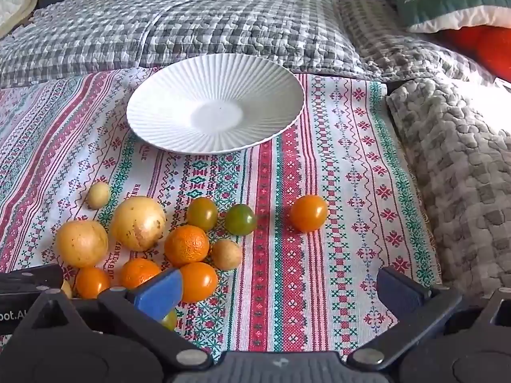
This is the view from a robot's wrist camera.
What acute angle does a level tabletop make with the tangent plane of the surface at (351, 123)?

about 0 degrees

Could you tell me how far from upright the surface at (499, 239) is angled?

about 57 degrees

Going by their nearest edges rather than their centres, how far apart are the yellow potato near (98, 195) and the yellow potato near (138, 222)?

about 4.6 cm

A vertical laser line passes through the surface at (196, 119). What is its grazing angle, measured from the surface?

about 85 degrees

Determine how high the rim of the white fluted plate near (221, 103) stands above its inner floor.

about 3.4 cm

